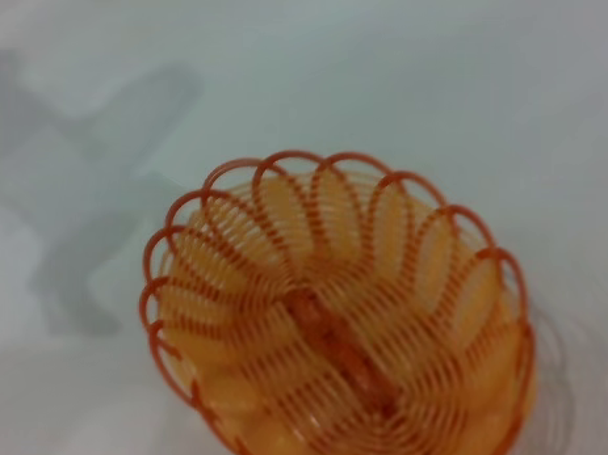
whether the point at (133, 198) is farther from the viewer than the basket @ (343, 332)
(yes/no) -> Yes.
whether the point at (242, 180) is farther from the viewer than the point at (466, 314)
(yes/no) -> Yes.
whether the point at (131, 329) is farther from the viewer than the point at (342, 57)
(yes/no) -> No.
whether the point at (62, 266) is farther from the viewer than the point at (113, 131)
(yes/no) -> No.
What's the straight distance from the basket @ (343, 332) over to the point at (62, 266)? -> 175 mm.
